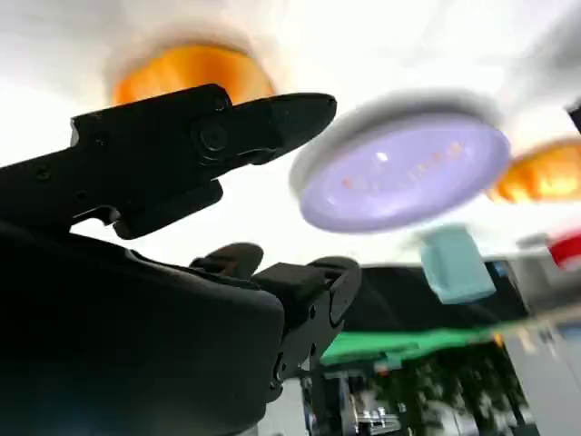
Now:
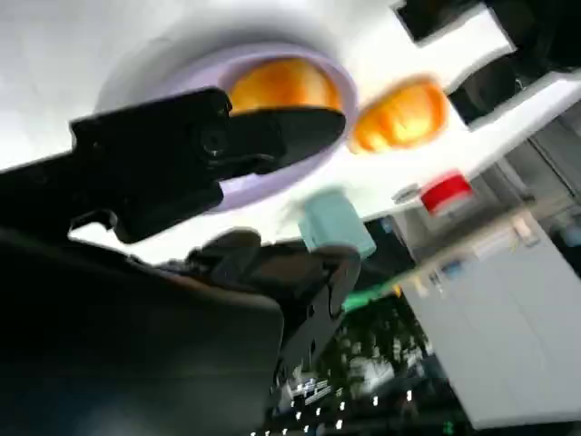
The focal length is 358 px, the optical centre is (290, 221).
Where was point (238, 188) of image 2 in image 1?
[380, 215]
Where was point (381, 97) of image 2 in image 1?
[531, 155]
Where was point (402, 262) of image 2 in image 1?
[511, 310]
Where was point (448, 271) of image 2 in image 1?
[566, 332]
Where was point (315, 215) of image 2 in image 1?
[437, 248]
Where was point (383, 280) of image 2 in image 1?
[487, 324]
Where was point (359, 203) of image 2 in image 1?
[480, 242]
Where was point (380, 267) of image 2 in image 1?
[489, 310]
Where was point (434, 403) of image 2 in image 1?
out of view
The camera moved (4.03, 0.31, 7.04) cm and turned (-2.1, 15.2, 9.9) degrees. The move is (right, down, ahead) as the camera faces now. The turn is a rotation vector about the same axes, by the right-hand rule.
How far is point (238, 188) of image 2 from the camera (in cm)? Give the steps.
Same point in image 1: (380, 215)
Lens distortion: small
With the camera's turn undone = (380, 215) rotated by (2.1, -15.2, -9.9) degrees = (280, 195)
Parallax in x = 280 − 238 = 42 px
Pixels from centre = 280 − 290 = -10 px
Depth = (focal length × move right − pixels from centre × move ahead) / parallax = (358 × 4.03 − (-10) × 7.04) / 42 = (1442.74 − (-70.4)) / 42 = 1513.14 / 42 = 36.0 cm
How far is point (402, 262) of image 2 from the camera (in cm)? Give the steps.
Same point in image 1: (511, 310)
Lens distortion: small
With the camera's turn undone = (511, 310) rotated by (2.1, -15.2, -9.9) degrees = (404, 260)
Parallax in x = 404 − 402 = 2 px, too small to triangulate
Depth ≈ 110.4 cm
